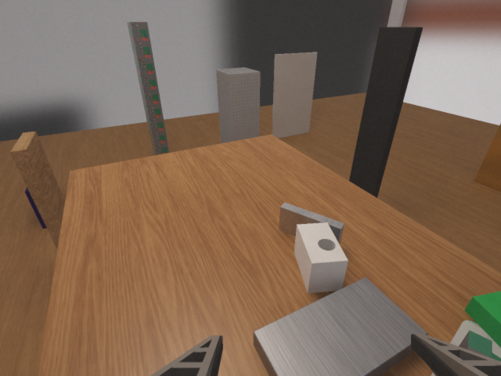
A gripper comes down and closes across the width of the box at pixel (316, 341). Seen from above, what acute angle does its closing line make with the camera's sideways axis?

Around 64 deg

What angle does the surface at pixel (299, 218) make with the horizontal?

Around 89 deg

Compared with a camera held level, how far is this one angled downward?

Around 31 deg

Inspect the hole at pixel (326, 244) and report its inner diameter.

Around 3 cm

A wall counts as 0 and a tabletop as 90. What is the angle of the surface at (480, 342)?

Around 90 deg

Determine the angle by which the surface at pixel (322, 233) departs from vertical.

Around 90 deg

